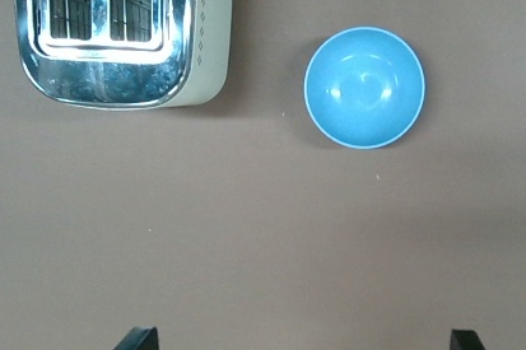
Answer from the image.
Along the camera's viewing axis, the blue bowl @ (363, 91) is 587 mm out.
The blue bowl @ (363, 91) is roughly 138 mm across.
